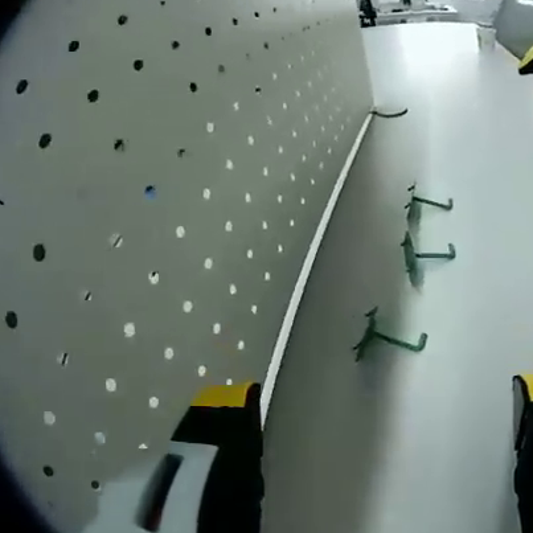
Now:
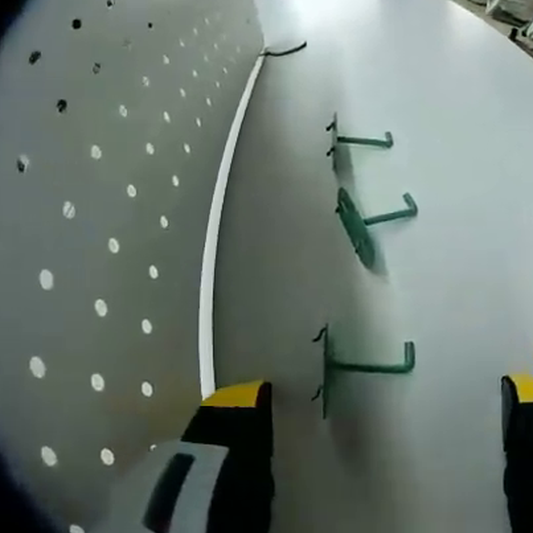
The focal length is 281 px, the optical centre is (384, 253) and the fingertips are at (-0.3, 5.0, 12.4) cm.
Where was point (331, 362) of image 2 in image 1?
[372, 330]
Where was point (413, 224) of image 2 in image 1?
[451, 264]
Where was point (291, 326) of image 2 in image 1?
[353, 303]
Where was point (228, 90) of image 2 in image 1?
[335, 138]
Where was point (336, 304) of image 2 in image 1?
[385, 298]
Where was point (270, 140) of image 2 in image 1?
[367, 190]
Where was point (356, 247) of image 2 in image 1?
[408, 269]
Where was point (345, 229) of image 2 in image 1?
[404, 256]
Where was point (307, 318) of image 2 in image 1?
[366, 299]
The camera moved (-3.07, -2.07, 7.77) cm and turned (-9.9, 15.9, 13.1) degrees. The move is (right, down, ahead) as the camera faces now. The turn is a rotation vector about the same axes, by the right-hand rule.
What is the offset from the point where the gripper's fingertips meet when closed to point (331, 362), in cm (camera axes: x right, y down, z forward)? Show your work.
Same point in image 1: (372, 330)
Lens distortion: small
Without the rotation = (372, 330) rotated by (9.9, -15.9, -13.1) degrees = (306, 292)
Parallax in y = 292 − 362 = -70 px
Pixels from centre = 292 − 253 = 39 px
Depth = (focal length × move down − pixels from centre × move ahead) / parallax = (281 × (-2.07) − 39 × 7.77) / (-70) = (-581.67 − 303.03) / (-70) = -884.7 / (-70) = 12.6 cm
Right of the camera ≈ -2.6 cm
Down from the camera ≈ 5.2 cm
From the fingertips = (right, down, depth) − fingertips = (-2.6, 5.2, 12.6) − (-0.3, 5.0, 12.4) = (-2.3, 0.2, 0.2) cm
Would the fingertips close on that exact spot? maybe
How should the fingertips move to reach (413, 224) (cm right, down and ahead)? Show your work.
Same point in image 1: (451, 264)
Lens distortion: small
Without the rotation = (451, 264) rotated by (9.9, -15.9, -13.1) degrees = (368, 209)
Parallax in x = 368 − 413 = -45 px
Pixels from centre = 368 − 384 = -16 px
Depth = (focal length × move right − pixels from centre × move ahead) / parallax = (281 × (-3.07) − (-16) × 7.77) / (-45) = (-862.67 − (-124.32)) / (-45) = -738.35 / (-45) = 16.4 cm
Right of the camera = (x − centre x) × depth / focal length = (413 − 384) × 16.4 / 281 = 1.7 cm
Down from the camera = (y − centre y) × depth / focal length = (224 − 253) × 16.4 / 281 = -1.7 cm
From the fingertips = (right, down, depth) − fingertips = (1.7, -1.7, 16.4) − (-0.3, 5.0, 12.4) = (2.0, -6.7, 4.0) cm
Would the fingertips close on that exact spot? no
